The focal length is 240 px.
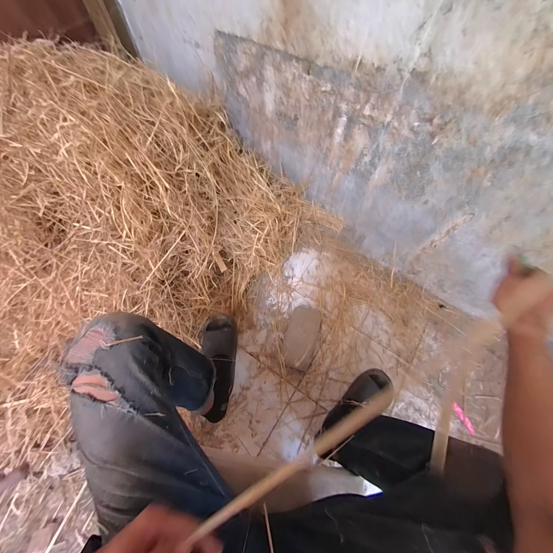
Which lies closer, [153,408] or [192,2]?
[153,408]

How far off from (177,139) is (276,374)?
0.78m

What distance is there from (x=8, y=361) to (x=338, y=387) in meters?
1.03

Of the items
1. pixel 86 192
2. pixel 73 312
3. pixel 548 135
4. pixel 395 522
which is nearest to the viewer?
pixel 395 522

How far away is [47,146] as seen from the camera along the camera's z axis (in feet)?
1.86

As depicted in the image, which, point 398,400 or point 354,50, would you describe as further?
point 398,400

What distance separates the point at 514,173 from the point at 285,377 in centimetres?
80.0

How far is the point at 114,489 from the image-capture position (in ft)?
1.14

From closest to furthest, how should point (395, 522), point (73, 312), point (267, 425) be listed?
point (395, 522) → point (73, 312) → point (267, 425)

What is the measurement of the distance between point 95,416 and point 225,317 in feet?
1.67

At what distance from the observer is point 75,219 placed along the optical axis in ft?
2.03

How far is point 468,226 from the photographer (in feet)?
2.20

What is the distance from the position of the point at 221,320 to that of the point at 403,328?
2.214 feet

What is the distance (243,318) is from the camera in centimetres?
89.5

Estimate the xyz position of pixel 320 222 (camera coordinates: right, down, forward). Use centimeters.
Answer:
(18.2, -22.4, 98.1)

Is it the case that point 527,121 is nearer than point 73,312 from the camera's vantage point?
Yes

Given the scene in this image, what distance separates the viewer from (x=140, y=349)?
14.79 inches

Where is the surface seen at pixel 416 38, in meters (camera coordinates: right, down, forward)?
(0.270, -0.460, 0.458)

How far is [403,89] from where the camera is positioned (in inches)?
20.71

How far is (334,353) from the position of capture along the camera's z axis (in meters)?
0.85

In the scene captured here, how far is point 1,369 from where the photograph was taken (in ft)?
2.37

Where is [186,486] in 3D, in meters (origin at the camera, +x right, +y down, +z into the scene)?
(-0.149, 0.348, 0.393)

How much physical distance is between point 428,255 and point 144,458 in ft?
3.06
